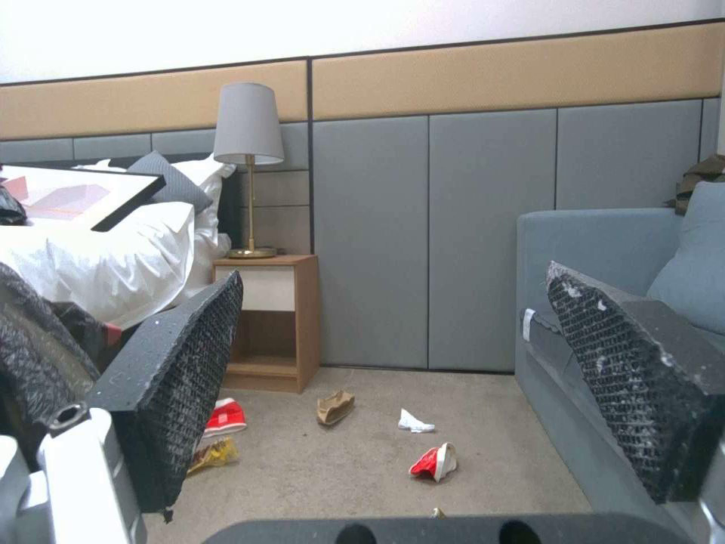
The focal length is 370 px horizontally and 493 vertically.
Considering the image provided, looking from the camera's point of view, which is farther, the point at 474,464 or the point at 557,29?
the point at 557,29

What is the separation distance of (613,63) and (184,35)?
1818 millimetres

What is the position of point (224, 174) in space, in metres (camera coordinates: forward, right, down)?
(1.589, -0.599, -0.324)

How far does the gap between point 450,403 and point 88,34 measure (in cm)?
207.5

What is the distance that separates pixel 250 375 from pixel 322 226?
1.824 ft

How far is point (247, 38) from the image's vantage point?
1632 mm

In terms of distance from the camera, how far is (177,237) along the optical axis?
118.6 centimetres

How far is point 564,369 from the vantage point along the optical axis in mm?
887

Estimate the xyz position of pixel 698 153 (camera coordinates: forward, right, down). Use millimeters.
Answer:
(1363, 1263, -343)

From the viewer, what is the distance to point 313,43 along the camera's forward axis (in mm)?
1589

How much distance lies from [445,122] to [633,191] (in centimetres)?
75.6

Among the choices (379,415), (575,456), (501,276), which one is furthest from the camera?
(501,276)

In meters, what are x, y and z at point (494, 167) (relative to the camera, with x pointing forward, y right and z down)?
(1.481, 0.534, -0.325)

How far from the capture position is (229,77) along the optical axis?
164.2cm

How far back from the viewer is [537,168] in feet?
4.78

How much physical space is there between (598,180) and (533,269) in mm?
391

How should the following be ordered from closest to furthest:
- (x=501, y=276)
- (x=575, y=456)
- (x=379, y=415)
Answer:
(x=575, y=456), (x=379, y=415), (x=501, y=276)

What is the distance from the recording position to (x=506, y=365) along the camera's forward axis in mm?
1523

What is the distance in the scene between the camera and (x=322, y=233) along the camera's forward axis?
5.306ft

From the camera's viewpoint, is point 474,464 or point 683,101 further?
point 683,101

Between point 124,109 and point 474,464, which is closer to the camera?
point 474,464

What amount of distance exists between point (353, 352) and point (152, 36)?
1.45 meters

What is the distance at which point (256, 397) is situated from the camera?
1355mm
